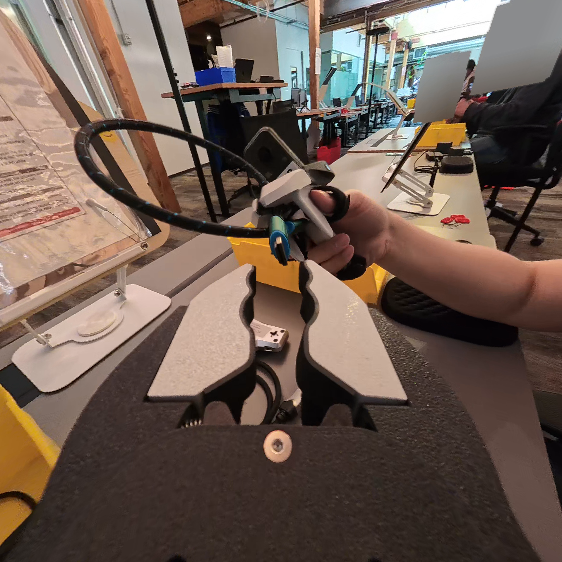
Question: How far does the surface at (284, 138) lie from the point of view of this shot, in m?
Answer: 1.49

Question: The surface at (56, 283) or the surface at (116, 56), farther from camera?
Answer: surface at (116, 56)

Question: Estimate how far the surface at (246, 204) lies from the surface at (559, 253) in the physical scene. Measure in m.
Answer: 2.89

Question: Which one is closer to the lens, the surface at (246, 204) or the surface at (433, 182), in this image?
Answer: surface at (433, 182)

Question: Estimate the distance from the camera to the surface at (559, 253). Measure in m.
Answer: 1.63

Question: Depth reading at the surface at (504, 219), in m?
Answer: 1.83

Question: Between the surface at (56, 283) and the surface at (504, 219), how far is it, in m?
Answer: 2.57

